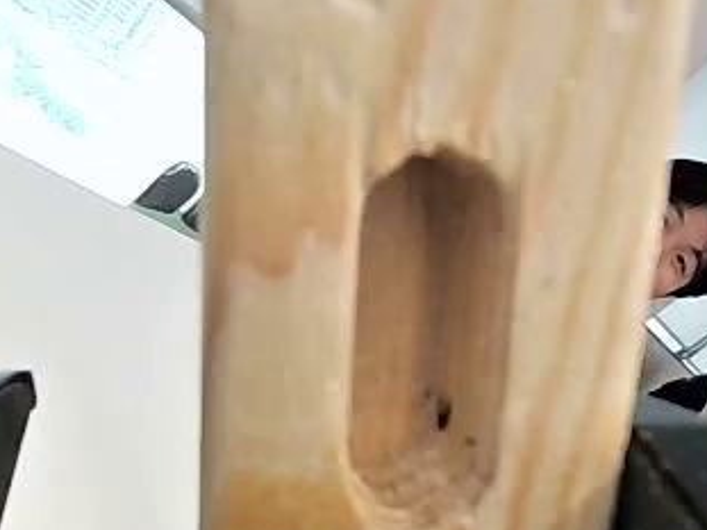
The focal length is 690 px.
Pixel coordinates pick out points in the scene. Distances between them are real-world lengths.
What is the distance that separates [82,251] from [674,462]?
1.644ft

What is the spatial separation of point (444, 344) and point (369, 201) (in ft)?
0.055

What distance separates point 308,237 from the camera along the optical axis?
0.205ft

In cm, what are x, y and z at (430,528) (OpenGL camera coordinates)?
(0.8, -2.7, -6.9)

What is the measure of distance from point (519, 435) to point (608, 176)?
0.025 metres

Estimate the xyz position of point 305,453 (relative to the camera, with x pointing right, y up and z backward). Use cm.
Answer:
(-0.5, -1.8, -6.5)

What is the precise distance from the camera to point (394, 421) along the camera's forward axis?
74 millimetres

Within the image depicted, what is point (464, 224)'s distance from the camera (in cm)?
7.0

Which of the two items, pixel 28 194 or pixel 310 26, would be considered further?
pixel 28 194

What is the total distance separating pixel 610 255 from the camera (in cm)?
6.9

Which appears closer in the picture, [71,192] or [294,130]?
[294,130]

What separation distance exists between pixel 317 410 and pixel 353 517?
12mm

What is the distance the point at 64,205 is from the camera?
0.537 m

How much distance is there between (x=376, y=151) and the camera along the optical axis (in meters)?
0.063

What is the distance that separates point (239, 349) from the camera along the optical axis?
2.46 inches

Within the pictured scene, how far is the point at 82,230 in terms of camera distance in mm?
532

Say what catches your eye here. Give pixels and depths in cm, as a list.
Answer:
- stool leg [448,328]: 7.3 cm
